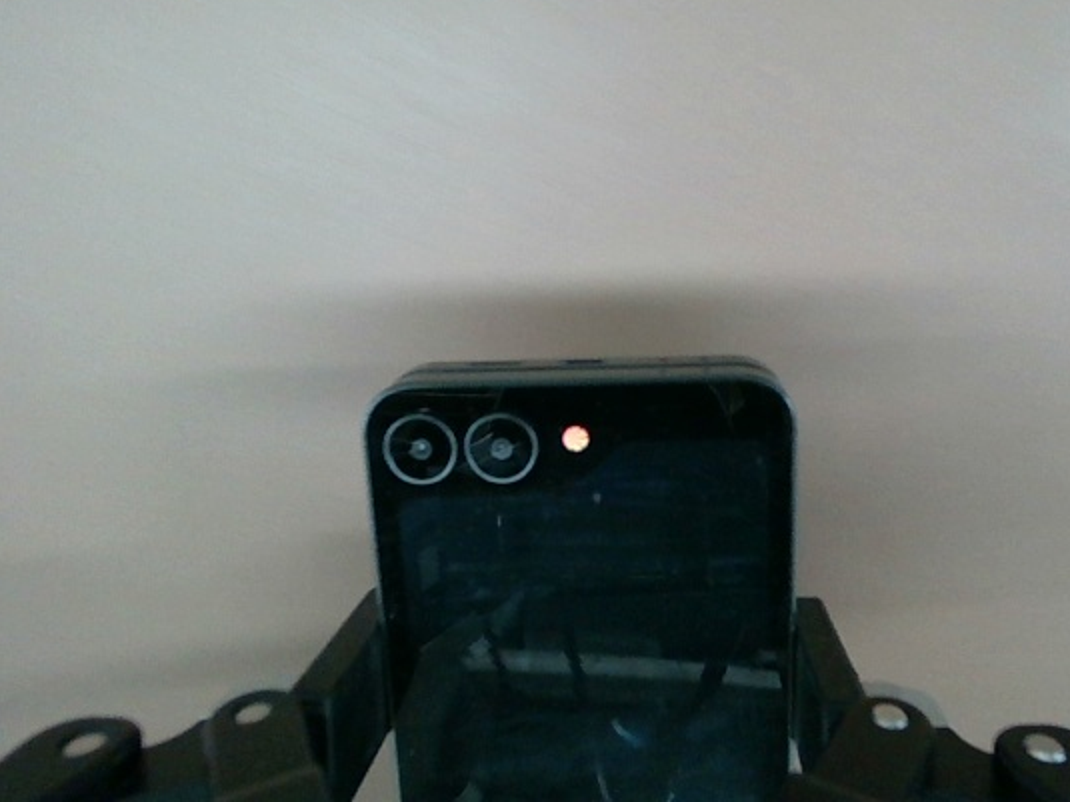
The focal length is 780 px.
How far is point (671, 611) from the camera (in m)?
0.130
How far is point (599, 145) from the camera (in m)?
0.211
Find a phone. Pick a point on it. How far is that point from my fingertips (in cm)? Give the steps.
Where the fingertips would meet: at (595, 623), depth ≈ 16.4 cm
Phone: at (583, 517), depth ≈ 12.8 cm
Forward = object depth − fingertip depth = 12.8 − 16.4 = -3.6 cm
Right of the fingertips ≈ 0.0 cm
Down from the fingertips ≈ -3.2 cm
Total distance = √(forward² + right² + down²) = √((-3.6)² + 0.0² + (-3.2)²) = 4.8 cm
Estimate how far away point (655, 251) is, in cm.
21.8
